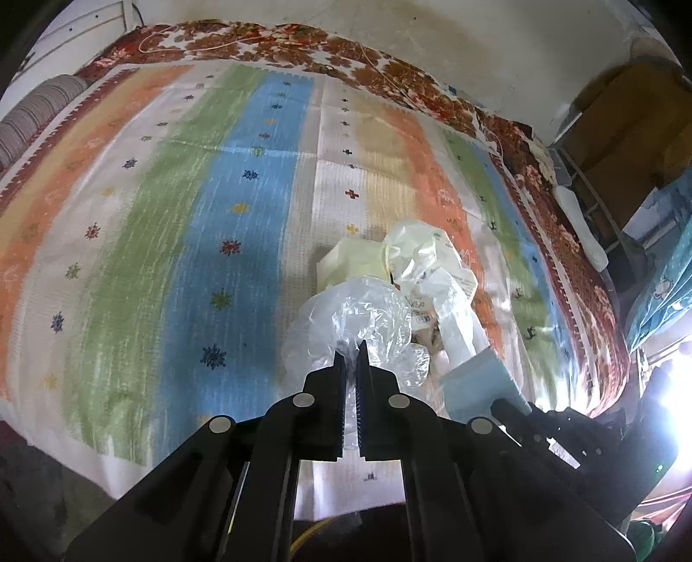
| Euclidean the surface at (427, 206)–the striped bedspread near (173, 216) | 37.2 centimeters |
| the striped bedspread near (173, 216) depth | 24.6 centimeters |
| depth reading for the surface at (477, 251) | 42.0 centimeters |
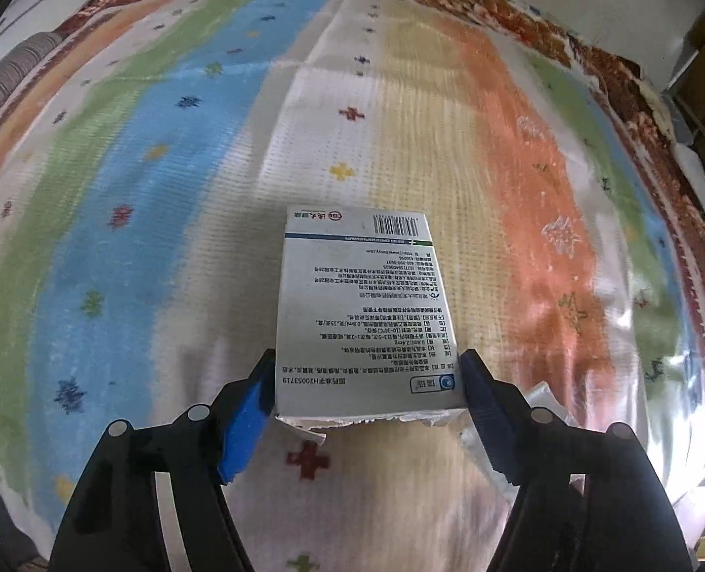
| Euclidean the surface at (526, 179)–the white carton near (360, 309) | 21.1 centimeters |
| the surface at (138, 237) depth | 15.0 centimeters |
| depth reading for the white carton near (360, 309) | 11.6 centimeters |
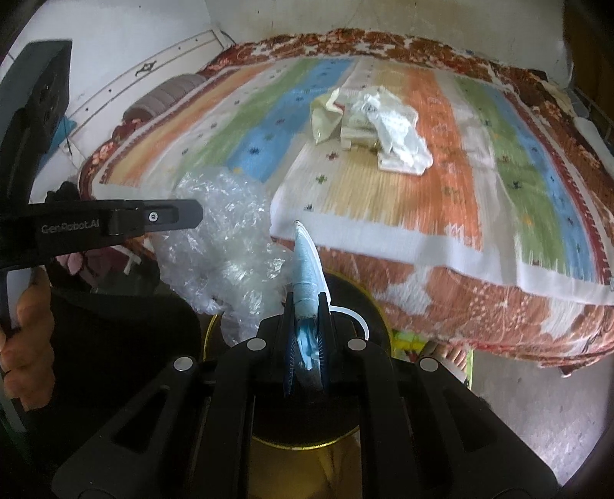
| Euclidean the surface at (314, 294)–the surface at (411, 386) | 6.3 centimeters |
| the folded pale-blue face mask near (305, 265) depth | 12.0 centimeters |
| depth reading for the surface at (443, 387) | 5.2 centimeters |
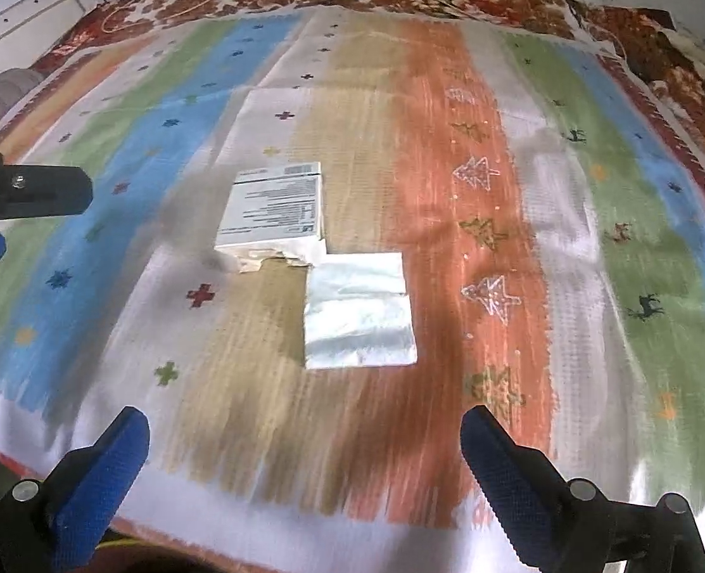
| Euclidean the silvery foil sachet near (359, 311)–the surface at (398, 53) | 43.8 centimeters |
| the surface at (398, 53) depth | 48.4 centimeters |
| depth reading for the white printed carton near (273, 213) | 25.8 centimeters |
